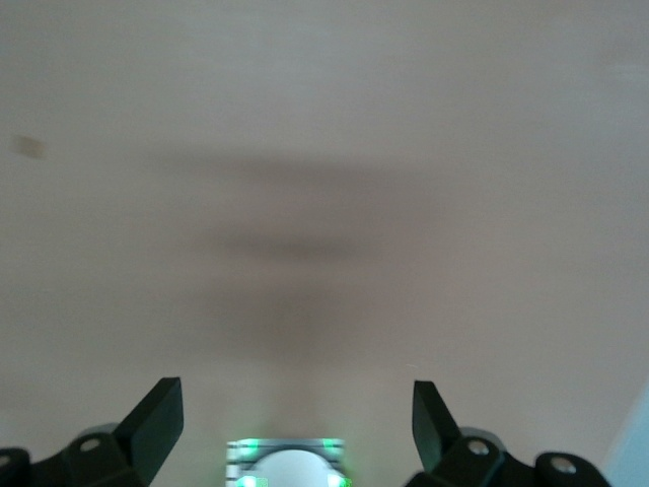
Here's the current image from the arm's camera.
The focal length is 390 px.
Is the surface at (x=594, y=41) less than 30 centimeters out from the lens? No
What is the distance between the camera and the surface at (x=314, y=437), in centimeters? 69.8 centimeters
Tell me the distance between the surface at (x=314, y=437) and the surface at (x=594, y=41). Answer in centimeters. 73.9 centimeters
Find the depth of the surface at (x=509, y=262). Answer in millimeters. 613 millimeters
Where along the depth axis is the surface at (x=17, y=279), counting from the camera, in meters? 0.528 meters
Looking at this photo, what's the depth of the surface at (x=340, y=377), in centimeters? 65.5 centimeters
